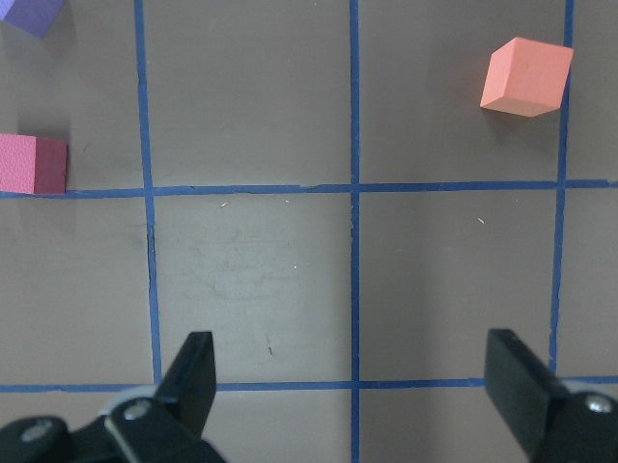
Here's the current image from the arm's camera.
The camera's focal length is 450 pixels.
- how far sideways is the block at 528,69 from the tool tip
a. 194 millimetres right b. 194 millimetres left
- a
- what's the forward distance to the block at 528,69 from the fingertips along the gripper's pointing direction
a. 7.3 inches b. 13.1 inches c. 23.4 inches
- b
